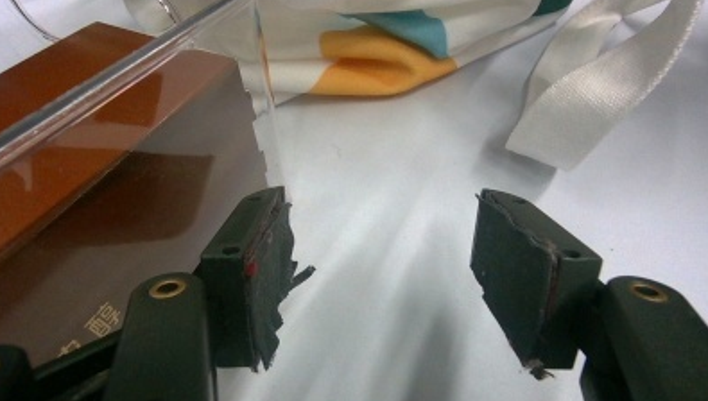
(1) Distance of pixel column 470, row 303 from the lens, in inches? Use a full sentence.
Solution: From the viewpoint of this photo, pixel column 470, row 303 is 4.8 inches away.
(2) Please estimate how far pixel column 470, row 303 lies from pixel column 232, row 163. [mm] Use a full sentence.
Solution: Pixel column 470, row 303 and pixel column 232, row 163 are 83 millimeters apart.
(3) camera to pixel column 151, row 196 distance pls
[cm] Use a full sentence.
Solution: Relative to the camera, pixel column 151, row 196 sits at a depth of 8.6 centimeters.
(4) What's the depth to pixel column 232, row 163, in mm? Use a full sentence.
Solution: The distance from the camera to pixel column 232, row 163 is 109 millimeters.
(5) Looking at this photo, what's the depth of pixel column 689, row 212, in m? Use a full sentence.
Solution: The distance between the lens and pixel column 689, row 212 is 0.146 meters.
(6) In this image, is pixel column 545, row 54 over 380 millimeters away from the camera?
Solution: no
